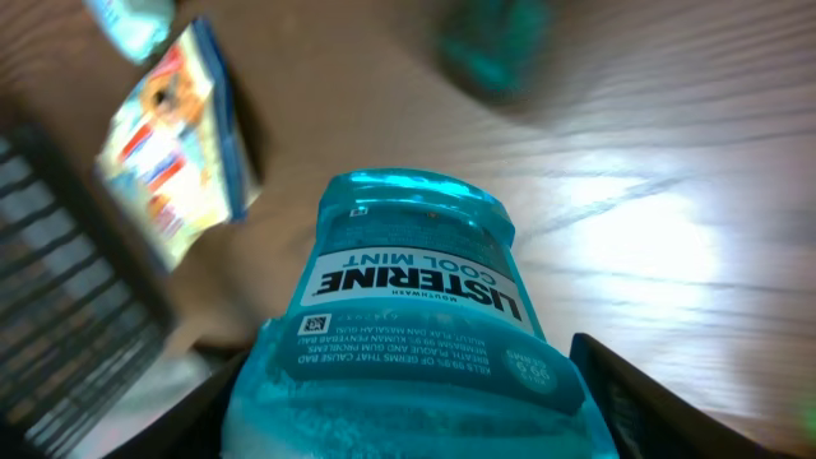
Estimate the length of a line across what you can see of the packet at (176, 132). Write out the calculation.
Actual size ~ 12.6 cm
Edge pixels: (140, 81), (239, 220)
Apparent size = sqrt((239 - 140)**2 + (220 - 81)**2) = 171 px
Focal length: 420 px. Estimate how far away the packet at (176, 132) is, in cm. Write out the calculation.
Distance from the camera = focal length * actual size / apparent size = 420 * 12.6 / 171 = 30.9 cm
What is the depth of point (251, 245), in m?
0.40
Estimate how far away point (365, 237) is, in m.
0.10
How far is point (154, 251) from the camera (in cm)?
52.1
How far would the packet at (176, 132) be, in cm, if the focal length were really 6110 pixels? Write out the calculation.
Distance from the camera = focal length * actual size / apparent size = 6110 * 12.6 / 171 = 450.2 cm
